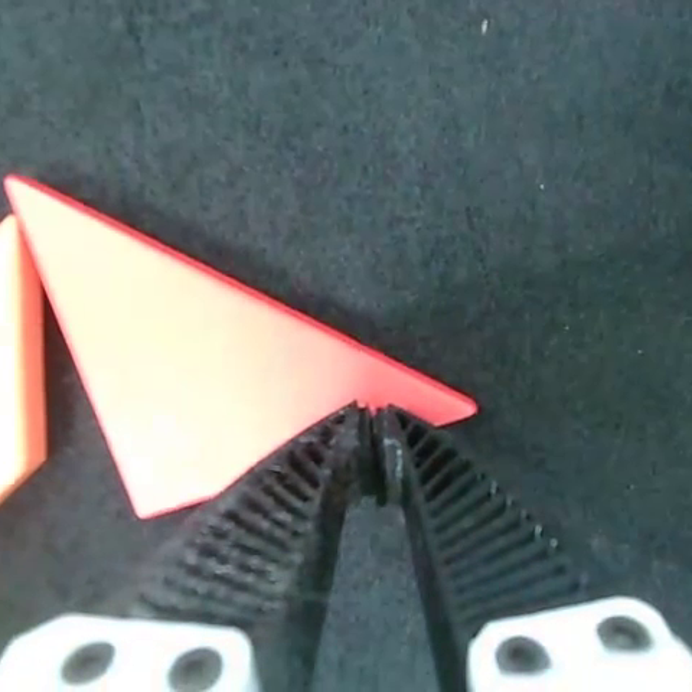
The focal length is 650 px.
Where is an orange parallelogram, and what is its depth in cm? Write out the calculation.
Pixel: (5, 294)
Edge pixels: (7, 218), (7, 495)
Size in the image = 495 − 218 = 277 px
Actual size ≈ 5.3 cm
Distance = focal length × actual size / size in the image = 650 × 5.3 / 277 = 12.4 cm
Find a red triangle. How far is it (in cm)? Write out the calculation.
Pixel: (203, 374)
Edge pixels: (134, 508), (244, 287)
Size in the image = √((244 − 134)² + (508 − 287)²) = 247 px
Actual size ≈ 4.9 cm
Distance = focal length × actual size / size in the image = 650 × 4.9 / 247 = 12.9 cm
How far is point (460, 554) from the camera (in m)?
0.090
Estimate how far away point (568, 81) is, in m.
0.123
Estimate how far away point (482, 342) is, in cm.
13.0
